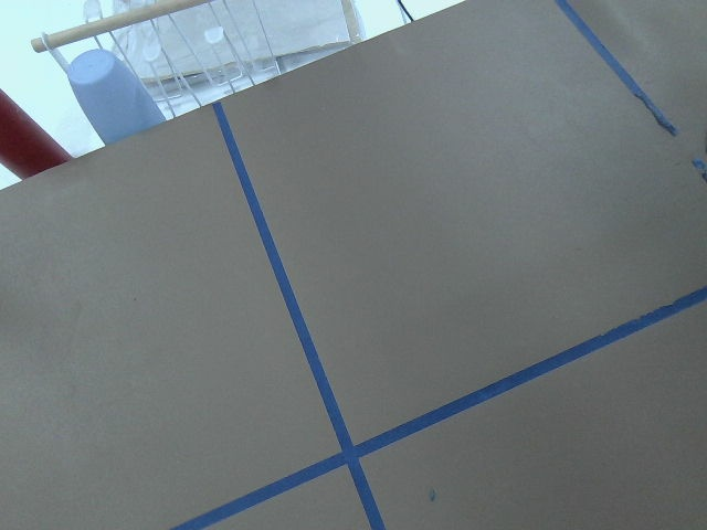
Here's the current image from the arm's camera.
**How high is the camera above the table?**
44.6 centimetres.

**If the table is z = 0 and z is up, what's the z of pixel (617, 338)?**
0.0 centimetres.

